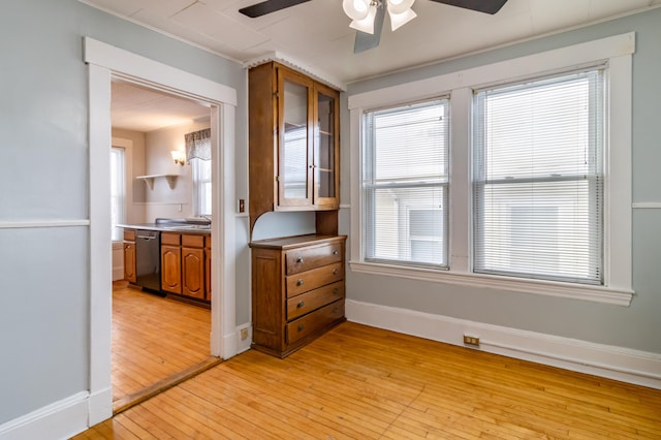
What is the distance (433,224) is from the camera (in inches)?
123

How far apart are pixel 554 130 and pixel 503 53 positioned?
0.72 meters

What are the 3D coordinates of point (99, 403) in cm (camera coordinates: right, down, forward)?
(-132, 105, 201)

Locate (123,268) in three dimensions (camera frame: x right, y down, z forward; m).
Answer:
(-3.26, 0.76, 5.51)

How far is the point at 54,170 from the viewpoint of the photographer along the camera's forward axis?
186 cm

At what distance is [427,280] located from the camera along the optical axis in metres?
3.14

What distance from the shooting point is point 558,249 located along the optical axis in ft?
8.52

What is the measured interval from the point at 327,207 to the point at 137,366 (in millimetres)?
2028

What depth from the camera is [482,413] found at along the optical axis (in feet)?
6.68

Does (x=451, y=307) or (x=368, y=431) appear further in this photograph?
(x=451, y=307)

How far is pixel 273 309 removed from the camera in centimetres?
283

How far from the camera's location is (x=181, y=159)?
17.1 feet

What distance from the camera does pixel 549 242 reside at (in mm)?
2627

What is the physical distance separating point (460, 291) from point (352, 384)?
124 cm

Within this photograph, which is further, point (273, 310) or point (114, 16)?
point (273, 310)

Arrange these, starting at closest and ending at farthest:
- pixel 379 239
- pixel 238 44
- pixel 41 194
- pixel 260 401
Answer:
pixel 41 194, pixel 260 401, pixel 238 44, pixel 379 239

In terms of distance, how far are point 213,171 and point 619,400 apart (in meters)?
3.16

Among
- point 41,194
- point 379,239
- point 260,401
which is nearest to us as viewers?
point 41,194

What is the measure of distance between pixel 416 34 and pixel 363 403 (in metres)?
2.50

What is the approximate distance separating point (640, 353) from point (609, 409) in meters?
0.55

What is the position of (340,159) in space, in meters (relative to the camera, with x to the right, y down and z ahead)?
(0.10, -0.62, 3.58)

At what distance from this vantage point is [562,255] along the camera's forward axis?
2586 millimetres

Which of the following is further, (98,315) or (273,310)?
(273,310)
